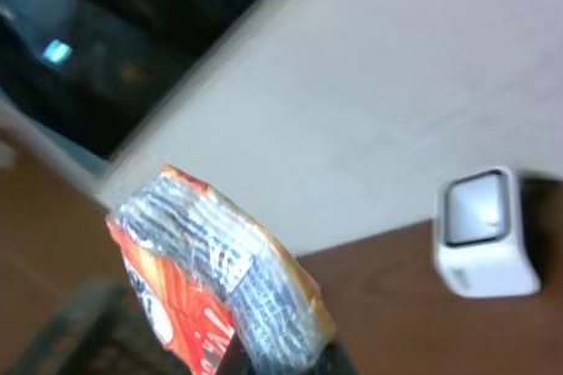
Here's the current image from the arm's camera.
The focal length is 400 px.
If a lidar swept both from the same distance, which of the white barcode scanner or the snack bag at (220, 280) would it hit with more beams? -> The white barcode scanner.
Would a small pan to the right move the white barcode scanner closer to the edge of the picture? -> No.
Which side of the image is free of the white barcode scanner, right or left? -> Left.
